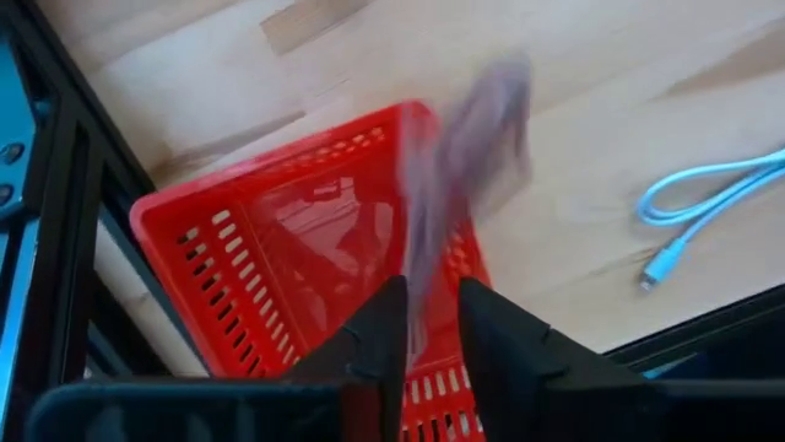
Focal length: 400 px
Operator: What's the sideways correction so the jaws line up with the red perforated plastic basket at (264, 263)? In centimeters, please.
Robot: 7.9 centimeters left
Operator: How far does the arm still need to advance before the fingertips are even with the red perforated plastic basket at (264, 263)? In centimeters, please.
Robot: 9.0 centimeters
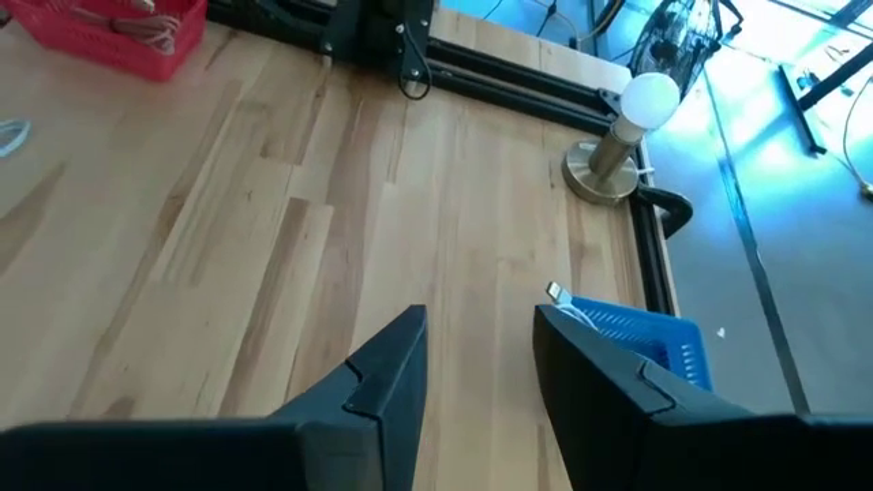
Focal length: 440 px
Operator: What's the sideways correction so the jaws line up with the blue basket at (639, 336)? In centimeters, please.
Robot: 19.0 centimeters right
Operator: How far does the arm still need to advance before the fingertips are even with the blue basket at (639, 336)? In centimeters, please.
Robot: 29.9 centimeters
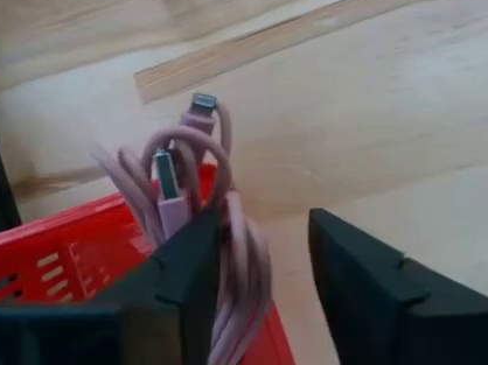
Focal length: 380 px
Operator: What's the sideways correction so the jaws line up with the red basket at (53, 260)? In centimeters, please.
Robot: 9.4 centimeters left
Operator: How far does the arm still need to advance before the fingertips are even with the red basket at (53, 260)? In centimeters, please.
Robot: 5.5 centimeters
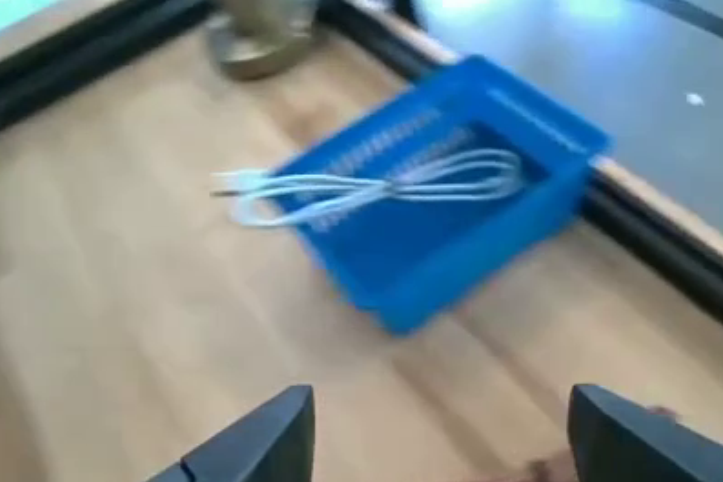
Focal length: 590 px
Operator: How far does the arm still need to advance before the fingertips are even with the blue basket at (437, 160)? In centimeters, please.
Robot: 28.1 centimeters
